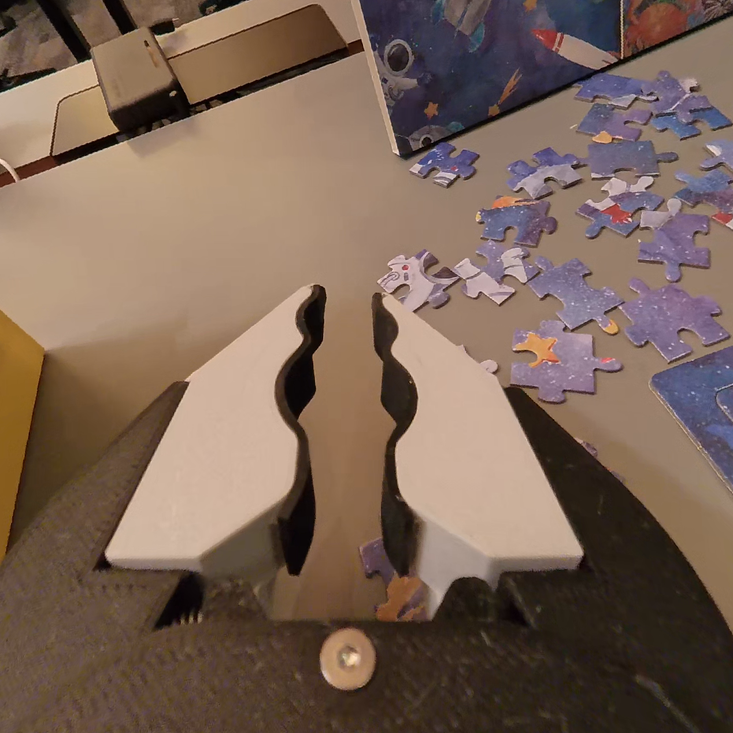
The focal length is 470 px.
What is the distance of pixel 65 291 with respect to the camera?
274 mm

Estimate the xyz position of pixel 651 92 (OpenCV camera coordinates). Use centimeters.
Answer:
(16.3, -15.8, 26.1)

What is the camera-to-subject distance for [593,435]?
17.8cm

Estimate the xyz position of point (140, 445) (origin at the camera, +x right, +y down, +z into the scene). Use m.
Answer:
(-0.039, 0.013, 0.081)

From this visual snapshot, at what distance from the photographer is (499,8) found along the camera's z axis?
0.797ft

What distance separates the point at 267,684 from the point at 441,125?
0.287m

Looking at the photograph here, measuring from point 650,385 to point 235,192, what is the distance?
0.252 meters

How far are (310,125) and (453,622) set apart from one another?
32.5 centimetres

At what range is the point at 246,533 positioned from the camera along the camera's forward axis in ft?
0.223

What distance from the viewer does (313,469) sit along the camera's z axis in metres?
0.191

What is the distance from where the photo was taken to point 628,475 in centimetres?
16.9

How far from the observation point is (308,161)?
0.292m

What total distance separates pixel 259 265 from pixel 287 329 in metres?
0.157

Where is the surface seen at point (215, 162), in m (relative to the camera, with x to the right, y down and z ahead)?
(-0.105, -0.143, 0.312)

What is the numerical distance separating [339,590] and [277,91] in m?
0.343

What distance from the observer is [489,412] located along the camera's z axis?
0.090 meters

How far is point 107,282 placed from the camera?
0.889 ft
